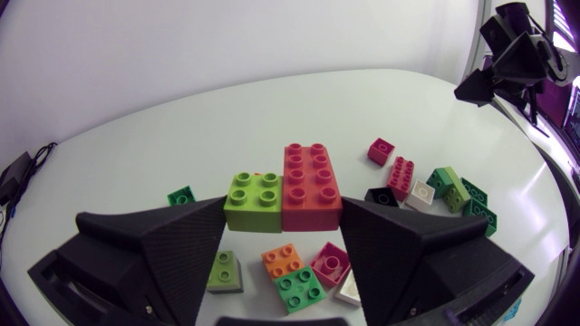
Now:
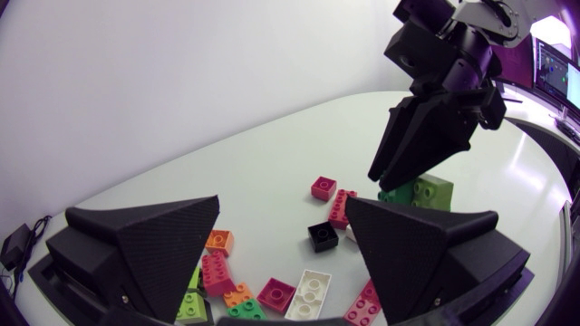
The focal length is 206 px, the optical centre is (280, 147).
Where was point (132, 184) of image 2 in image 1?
[156, 113]
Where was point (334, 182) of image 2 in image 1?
[393, 147]
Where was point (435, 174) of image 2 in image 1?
[477, 169]
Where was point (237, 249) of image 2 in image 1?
hidden
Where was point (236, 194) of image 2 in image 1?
[281, 138]
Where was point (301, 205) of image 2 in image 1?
[356, 164]
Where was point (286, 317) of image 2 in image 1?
[341, 291]
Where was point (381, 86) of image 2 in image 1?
[427, 69]
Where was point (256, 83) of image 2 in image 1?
[311, 31]
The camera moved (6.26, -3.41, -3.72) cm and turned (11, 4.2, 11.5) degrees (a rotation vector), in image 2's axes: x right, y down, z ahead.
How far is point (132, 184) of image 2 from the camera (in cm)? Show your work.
Same point in image 1: (156, 113)
Lens distortion: too large to triangulate
Depth by eye ~ 42.7 cm
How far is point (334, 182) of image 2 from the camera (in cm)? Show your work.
Same point in image 1: (393, 147)
Lens distortion: too large to triangulate
Depth by eye ~ 32.1 cm
